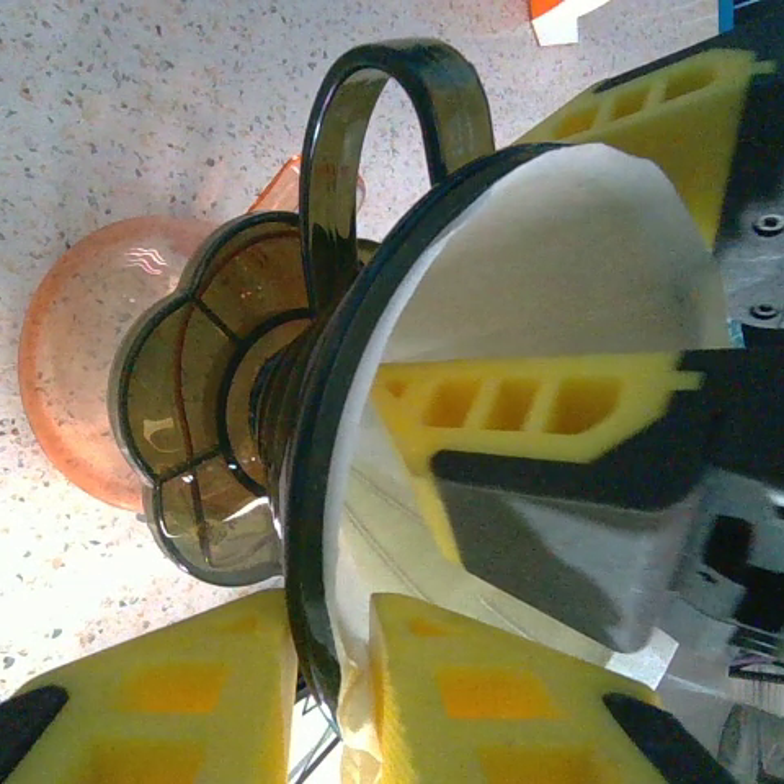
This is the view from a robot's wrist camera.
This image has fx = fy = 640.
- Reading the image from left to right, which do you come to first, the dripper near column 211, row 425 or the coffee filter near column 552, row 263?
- The dripper.
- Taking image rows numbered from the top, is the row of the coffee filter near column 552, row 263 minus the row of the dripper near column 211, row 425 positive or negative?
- Negative.
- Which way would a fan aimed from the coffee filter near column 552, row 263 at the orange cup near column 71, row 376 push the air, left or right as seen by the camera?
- Left.
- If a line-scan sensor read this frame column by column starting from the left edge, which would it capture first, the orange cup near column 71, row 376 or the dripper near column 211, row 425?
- The orange cup.
